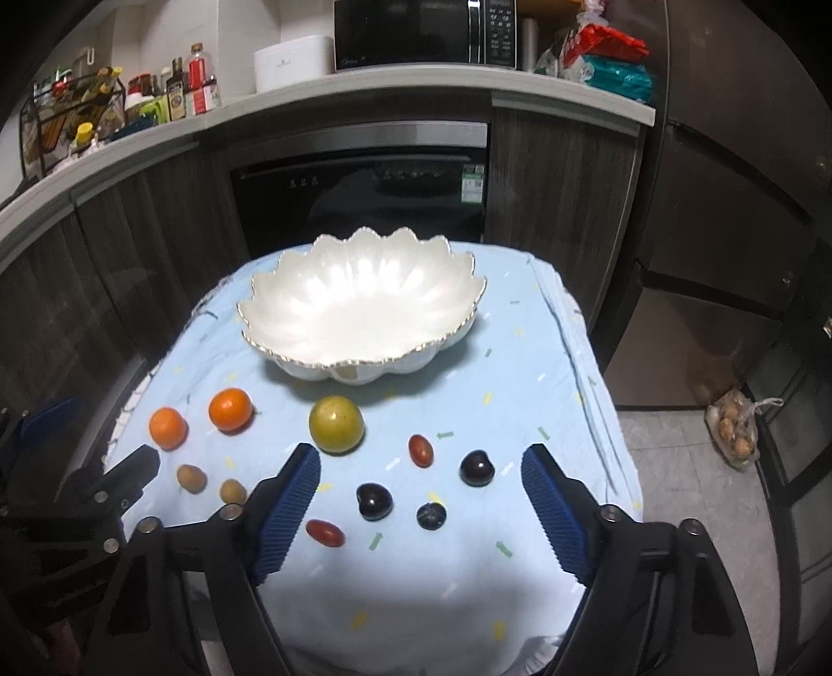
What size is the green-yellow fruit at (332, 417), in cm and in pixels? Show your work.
Actual span ≈ 5.1 cm
Edge pixels: (324, 396), (347, 453)
Apparent span = √((347 - 324)² + (453 - 396)²) = 61 px
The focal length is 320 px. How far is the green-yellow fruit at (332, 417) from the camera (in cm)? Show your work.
Distance from the camera = focal length · actual span / apparent span = 320 · 5.1 / 61 = 26.8 cm
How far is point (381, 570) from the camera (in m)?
0.19
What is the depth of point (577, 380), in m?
0.31
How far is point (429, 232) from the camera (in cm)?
65.3
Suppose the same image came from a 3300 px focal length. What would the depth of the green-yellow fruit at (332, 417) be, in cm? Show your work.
Distance from the camera = focal length · actual span / apparent span = 3300 · 5.1 / 61 = 275.9 cm
